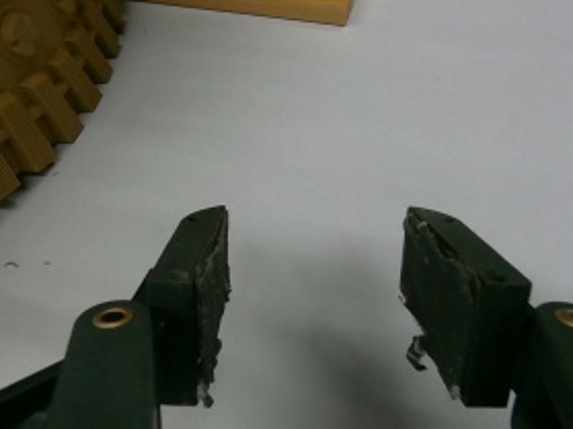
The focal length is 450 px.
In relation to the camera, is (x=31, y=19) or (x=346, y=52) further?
(x=346, y=52)

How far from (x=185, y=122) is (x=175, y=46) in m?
0.048

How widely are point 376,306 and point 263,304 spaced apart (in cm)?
3.3

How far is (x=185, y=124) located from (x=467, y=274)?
13.1 centimetres

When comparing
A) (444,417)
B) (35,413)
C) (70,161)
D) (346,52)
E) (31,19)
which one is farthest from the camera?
(346,52)

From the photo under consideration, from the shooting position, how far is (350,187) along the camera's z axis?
15.5 cm

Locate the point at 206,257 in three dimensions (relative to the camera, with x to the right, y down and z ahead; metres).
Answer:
(-0.015, 0.008, 0.081)

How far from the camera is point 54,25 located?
15.0 cm

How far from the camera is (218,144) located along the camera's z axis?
167 mm

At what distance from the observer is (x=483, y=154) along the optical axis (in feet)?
0.526

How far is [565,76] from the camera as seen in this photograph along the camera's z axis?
18.0cm

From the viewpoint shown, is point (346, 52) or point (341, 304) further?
point (346, 52)

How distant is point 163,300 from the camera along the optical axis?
72mm

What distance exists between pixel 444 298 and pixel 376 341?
0.052 metres

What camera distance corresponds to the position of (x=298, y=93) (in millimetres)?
181

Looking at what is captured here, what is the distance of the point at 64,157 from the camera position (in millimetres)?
166

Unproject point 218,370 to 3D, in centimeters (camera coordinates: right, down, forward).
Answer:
(-1.9, 4.3, 12.2)

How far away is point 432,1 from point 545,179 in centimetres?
10.8

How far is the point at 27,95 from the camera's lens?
0.144 meters

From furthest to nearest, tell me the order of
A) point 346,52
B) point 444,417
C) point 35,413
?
point 346,52 → point 444,417 → point 35,413

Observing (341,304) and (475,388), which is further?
(341,304)

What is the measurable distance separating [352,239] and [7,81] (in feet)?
0.390

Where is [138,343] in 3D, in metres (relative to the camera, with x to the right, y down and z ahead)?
(-0.021, 0.018, 0.063)
